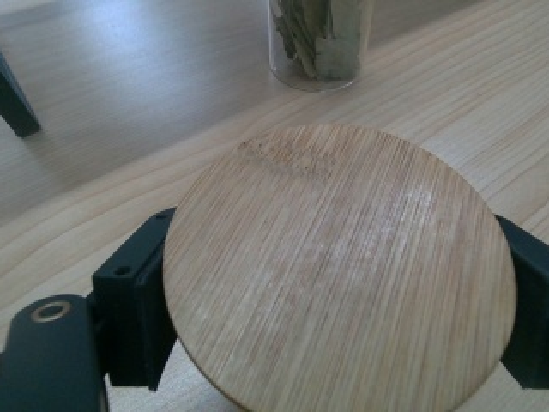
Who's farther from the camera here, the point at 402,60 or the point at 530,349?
From the camera's viewpoint, the farther of the point at 402,60 and the point at 530,349 is the point at 402,60.
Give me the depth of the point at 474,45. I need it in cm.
In camera coordinates, the point at 474,45 has a depth of 26.5 cm.
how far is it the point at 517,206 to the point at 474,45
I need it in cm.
In the real scene, the point at 517,206 and the point at 474,45 are separated by 14.8 cm, point to point.
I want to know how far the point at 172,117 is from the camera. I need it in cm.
The distance from the camera to the point at 172,117 is 22.8 cm.
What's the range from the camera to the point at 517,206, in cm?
The distance from the camera to the point at 517,206 comes out to 17.9 cm.
